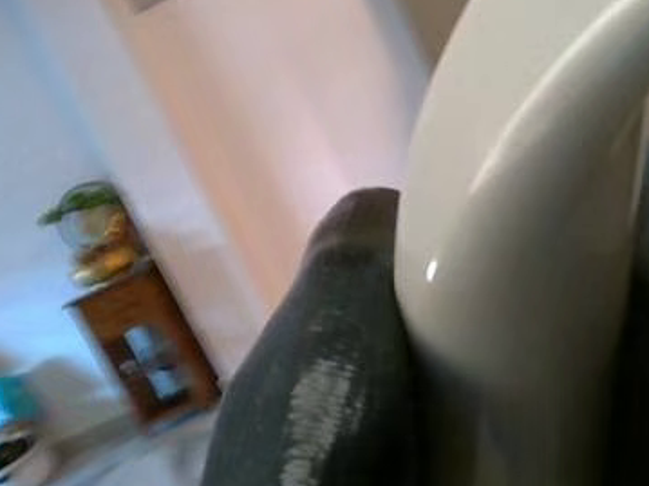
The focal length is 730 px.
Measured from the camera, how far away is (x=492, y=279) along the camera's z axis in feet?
0.188

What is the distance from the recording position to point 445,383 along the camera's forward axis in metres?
0.063

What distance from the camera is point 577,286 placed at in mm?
57

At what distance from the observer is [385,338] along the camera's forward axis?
62mm

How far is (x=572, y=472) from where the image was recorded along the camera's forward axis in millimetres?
67

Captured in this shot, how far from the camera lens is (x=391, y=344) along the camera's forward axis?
0.062 m

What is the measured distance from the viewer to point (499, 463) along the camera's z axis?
67 mm

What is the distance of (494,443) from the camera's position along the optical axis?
65 millimetres

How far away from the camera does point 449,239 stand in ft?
0.192
